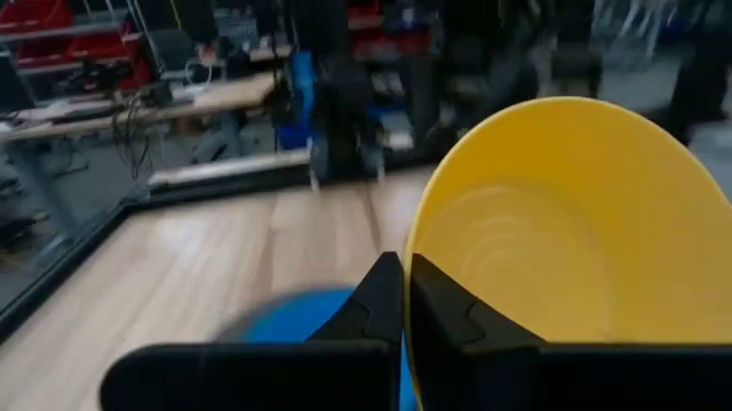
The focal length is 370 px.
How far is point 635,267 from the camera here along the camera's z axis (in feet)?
0.470

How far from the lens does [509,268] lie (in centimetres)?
14.2

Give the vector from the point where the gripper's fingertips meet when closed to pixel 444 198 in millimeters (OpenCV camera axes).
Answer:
(16, -23, 21)

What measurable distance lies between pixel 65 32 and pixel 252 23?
4.368 ft

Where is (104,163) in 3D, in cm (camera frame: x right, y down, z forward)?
(-233.0, -39.7, 323.0)

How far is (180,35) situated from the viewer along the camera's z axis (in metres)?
2.896

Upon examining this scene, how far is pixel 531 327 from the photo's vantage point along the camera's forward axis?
5.48 inches

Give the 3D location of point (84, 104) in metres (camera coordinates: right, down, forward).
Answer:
(-1.631, -0.598, 2.094)

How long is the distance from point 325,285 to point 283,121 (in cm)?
186.5

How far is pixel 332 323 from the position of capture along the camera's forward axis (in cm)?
6.6

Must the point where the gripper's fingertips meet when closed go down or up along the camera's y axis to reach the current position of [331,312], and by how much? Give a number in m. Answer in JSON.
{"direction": "down", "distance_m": 0.054}

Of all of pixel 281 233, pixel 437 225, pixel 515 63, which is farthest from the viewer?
pixel 281 233

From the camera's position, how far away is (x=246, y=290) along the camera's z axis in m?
0.399

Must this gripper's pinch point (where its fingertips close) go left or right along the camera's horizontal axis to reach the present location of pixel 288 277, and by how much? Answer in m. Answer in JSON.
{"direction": "left", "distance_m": 0.098}

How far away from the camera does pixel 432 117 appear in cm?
29.9

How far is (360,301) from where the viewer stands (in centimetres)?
7.3

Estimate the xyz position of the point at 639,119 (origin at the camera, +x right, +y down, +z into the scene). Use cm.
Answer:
(9.4, -3.1, 12.7)

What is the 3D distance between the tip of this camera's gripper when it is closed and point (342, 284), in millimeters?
286

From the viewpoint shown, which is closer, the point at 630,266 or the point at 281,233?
the point at 630,266

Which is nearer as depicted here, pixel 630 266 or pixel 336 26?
pixel 630 266

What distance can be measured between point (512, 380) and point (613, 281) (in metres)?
0.133

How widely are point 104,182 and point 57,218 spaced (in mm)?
876

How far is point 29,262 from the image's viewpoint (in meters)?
1.985

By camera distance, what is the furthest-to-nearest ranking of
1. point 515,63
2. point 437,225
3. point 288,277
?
point 288,277
point 515,63
point 437,225

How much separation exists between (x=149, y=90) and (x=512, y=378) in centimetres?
219.3

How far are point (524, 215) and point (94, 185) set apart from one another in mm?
3399
